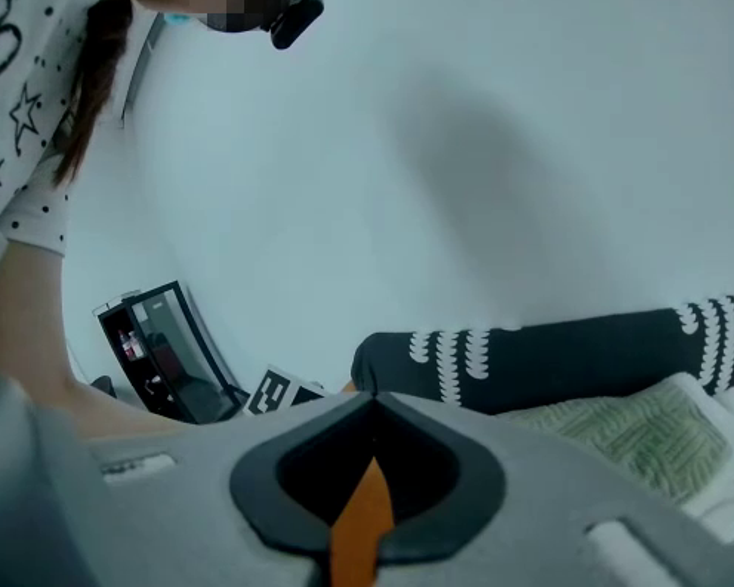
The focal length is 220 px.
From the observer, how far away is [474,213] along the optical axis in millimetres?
391

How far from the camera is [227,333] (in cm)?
117.7

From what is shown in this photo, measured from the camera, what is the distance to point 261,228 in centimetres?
69.1

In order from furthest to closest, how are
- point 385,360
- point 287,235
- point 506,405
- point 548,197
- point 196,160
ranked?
point 196,160 → point 287,235 → point 385,360 → point 506,405 → point 548,197

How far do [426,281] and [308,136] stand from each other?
470 mm

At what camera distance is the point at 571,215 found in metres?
0.301

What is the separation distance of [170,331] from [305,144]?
5.266ft

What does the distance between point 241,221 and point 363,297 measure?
1.764 feet

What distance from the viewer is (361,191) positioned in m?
0.483

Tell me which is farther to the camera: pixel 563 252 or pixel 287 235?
pixel 287 235

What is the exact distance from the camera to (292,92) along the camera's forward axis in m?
0.451

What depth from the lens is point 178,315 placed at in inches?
50.48

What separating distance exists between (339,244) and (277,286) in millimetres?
328

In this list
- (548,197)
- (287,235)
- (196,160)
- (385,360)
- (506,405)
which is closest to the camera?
(548,197)

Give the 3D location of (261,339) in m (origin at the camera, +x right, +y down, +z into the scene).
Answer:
(-0.489, 0.215, 0.979)

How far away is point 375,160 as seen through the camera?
43.9 centimetres

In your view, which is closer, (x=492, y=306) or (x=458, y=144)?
(x=458, y=144)

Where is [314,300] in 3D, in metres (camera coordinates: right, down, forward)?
(-0.166, 0.024, 0.698)

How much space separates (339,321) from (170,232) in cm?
134.1

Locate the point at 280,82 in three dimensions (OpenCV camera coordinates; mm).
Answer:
(-248, -581, 450)

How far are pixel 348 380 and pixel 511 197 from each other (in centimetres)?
73.7

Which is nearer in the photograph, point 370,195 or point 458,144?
point 458,144

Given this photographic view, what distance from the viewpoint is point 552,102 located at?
0.778 feet
